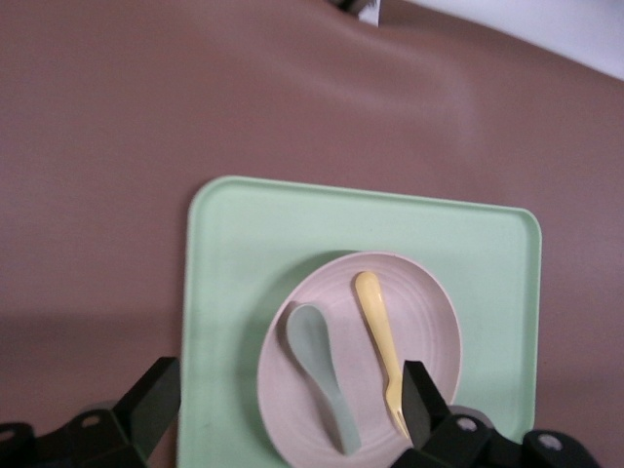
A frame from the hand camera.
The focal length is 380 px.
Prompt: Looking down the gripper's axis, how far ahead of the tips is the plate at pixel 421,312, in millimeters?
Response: 186 millimeters.

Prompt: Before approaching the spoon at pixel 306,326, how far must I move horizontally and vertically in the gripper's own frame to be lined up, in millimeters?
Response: 3 millimeters to the right, 22 millimeters down.

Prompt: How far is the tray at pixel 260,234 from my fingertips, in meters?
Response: 0.155 meters.

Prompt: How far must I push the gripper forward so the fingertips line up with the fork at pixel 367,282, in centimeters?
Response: 15.9 centimeters.

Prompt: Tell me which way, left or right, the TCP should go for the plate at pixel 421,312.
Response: Right.

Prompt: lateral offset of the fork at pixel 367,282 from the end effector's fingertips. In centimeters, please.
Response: 5.4 centimeters to the right.

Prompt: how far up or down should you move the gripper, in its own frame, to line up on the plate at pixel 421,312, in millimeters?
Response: 23 millimeters down.

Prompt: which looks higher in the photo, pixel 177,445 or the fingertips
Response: The fingertips.

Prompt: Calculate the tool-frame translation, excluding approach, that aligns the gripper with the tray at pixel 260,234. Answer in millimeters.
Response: 33 millimeters to the left, 53 millimeters up.

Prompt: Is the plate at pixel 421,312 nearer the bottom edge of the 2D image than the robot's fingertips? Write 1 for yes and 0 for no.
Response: 0.

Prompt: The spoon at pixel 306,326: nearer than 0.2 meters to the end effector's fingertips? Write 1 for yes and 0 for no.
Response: 1

